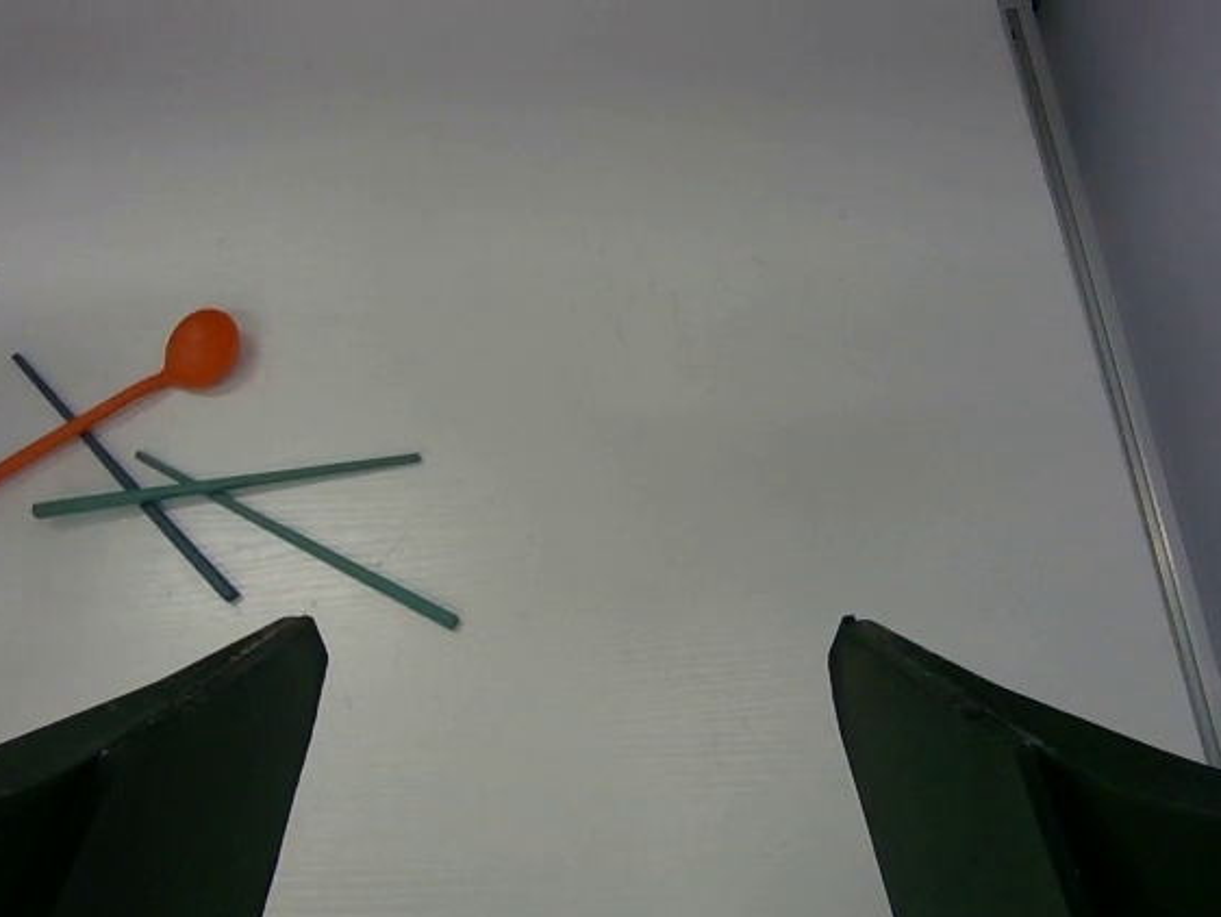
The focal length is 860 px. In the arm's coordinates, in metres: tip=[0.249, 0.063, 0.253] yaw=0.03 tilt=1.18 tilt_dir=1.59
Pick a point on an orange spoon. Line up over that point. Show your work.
Orange spoon: at (203, 346)
Where the gripper would land: (564, 742)
Gap right in the picture ≈ -0.184 m
Gap up in the picture ≈ 0.193 m
Picture right, in the arm's axes = (cos(yaw), sin(yaw)) = (cos(0.03), sin(0.03)) = (1.000, 0.030)
Picture up, in the arm's axes = (-sin(yaw), cos(yaw)) = (-0.030, 1.000)
Move = gap right × picture right + gap up × picture up = -0.184 × (1.000, 0.030) + 0.193 × (-0.030, 1.000) = (-0.190, 0.187) m
Target = tip + move = (0.249, 0.063) + (-0.190, 0.187) = (0.059, 0.250) m
Distance to move = √((-0.190)² + 0.187²) = 0.267 m
Lined up already (within 0.02 m)? 0.267 ≥ 0.02, so no
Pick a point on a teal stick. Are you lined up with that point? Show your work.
Teal stick: at (253, 516)
Where the gripper would land: (564, 742)
Gap right in the picture ≈ -0.154 m
Gap up in the picture ≈ 0.108 m
Picture right, in the arm's axes = (cos(yaw), sin(yaw)) = (cos(0.03), sin(0.03)) = (1.000, 0.030)
Picture up, in the arm's axes = (-sin(yaw), cos(yaw)) = (-0.030, 1.000)
Move = gap right × picture right + gap up × picture up = -0.154 × (1.000, 0.030) + 0.108 × (-0.030, 1.000) = (-0.157, 0.103) m
Target = tip + move = (0.249, 0.063) + (-0.157, 0.103) = (0.092, 0.166) m
Distance to move = √((-0.157)² + 0.103²) = 0.188 m
Lined up (within 0.02 m)? 0.188 ≥ 0.02, so no
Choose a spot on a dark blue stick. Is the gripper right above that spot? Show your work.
Dark blue stick: at (155, 511)
Where the gripper would land: (564, 742)
Gap right in the picture ≈ -0.203 m
Gap up in the picture ≈ 0.110 m
Picture right, in the arm's axes = (cos(yaw), sin(yaw)) = (cos(0.03), sin(0.03)) = (1.000, 0.030)
Picture up, in the arm's axes = (-sin(yaw), cos(yaw)) = (-0.030, 1.000)
Move = gap right × picture right + gap up × picture up = -0.203 × (1.000, 0.030) + 0.110 × (-0.030, 1.000) = (-0.206, 0.104) m
Target = tip + move = (0.249, 0.063) + (-0.206, 0.104) = (0.043, 0.167) m
Distance to move = √((-0.206)² + 0.104²) = 0.231 m
Lined up (within 0.02 m)? 0.231 ≥ 0.02, so no
